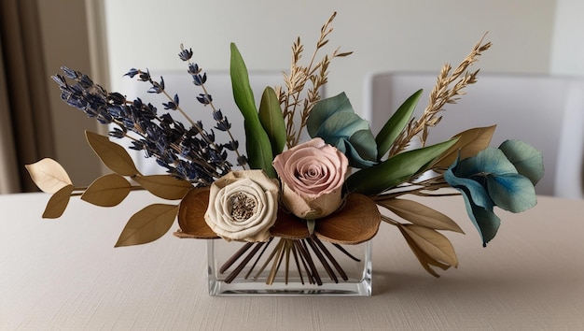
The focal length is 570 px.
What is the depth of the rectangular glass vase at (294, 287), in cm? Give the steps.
Opposite edges: (206, 267), (373, 269)
True span: about 19.5 cm
Span in the image = sqrt((373 - 206)^2 + (269 - 267)^2) = 167 px
Distance from the camera = focal length * true span / span in the image = 570 * 19.5 / 167 = 66.6 cm
